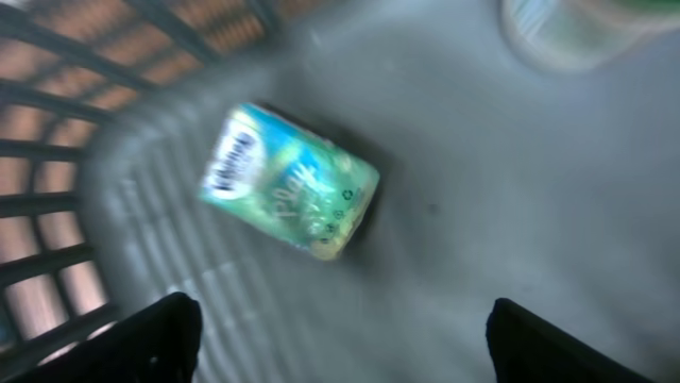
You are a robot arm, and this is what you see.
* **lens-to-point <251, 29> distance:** 0.162m
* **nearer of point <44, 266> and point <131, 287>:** point <44, 266>
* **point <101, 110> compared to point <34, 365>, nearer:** point <34, 365>
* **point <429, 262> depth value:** 0.180m
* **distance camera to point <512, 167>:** 0.174m
